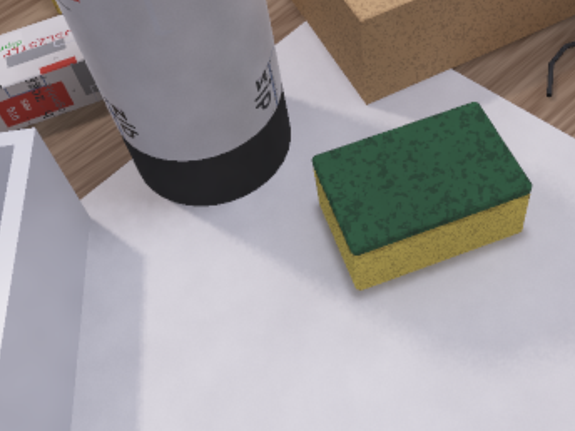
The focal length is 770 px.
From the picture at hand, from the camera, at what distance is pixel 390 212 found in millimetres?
340

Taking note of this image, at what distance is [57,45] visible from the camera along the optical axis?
43.7 centimetres

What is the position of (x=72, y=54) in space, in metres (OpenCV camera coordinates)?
(-0.121, -0.091, 0.432)

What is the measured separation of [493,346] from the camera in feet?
1.124

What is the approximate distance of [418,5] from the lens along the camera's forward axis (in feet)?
1.253

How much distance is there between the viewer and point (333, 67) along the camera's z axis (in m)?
0.446

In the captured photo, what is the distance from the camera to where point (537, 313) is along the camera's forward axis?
0.348m

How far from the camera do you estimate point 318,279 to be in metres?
0.372

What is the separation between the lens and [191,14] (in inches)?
11.72

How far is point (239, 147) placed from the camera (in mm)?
373
